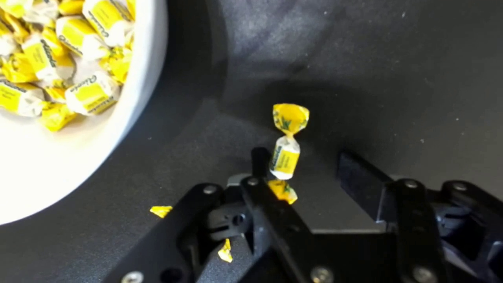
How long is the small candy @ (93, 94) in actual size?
2.5 centimeters
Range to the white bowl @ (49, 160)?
14.6 centimeters
